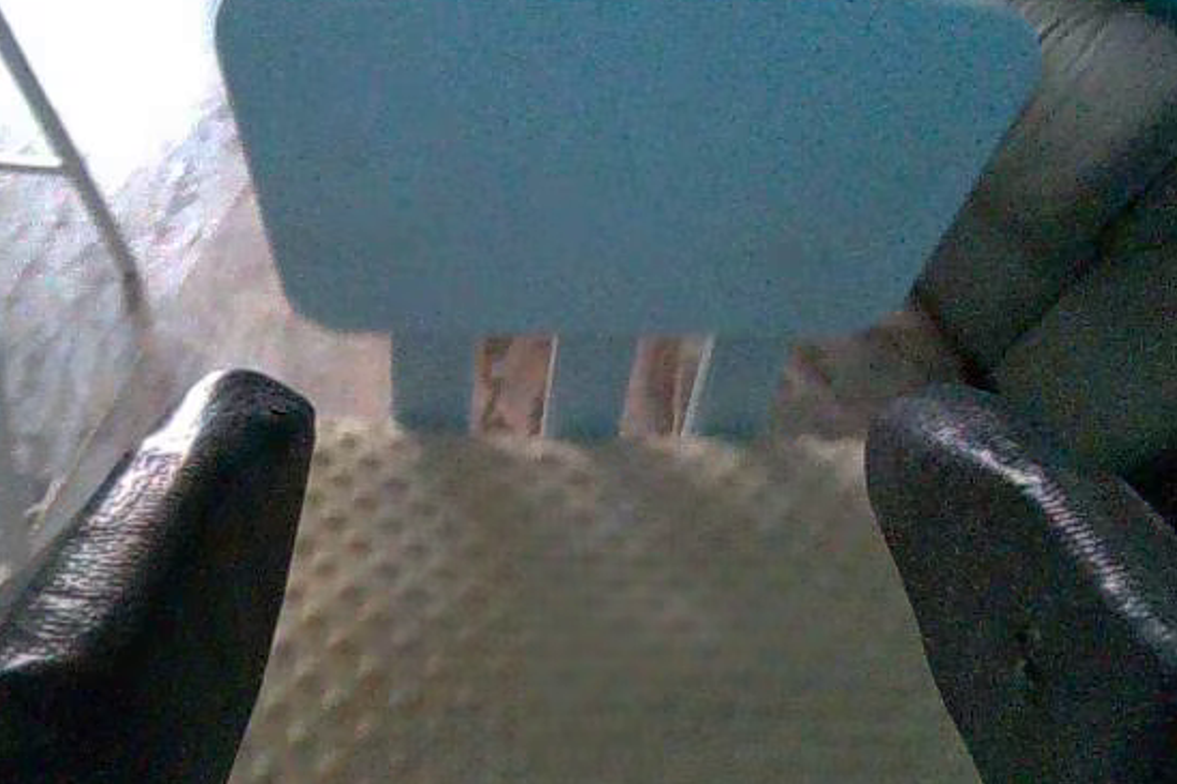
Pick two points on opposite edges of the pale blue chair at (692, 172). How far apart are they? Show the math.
Real size ≈ 35.2 cm
Endpoints: (230, 102), (956, 212)
Apparent size = √((956 − 230)² + (212 − 102)²) = 734 px
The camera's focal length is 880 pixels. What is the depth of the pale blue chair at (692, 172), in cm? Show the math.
Distance from the camera = focal length × real size ÷ apparent size = 880 × 35.2 ÷ 734 = 42.2 cm
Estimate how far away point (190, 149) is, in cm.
119.9
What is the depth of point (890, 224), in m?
0.443
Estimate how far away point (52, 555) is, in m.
0.065
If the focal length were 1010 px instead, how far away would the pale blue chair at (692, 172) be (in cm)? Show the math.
Distance from the camera = focal length × real size ÷ apparent size = 1010 × 35.2 ÷ 734 = 48.4 cm
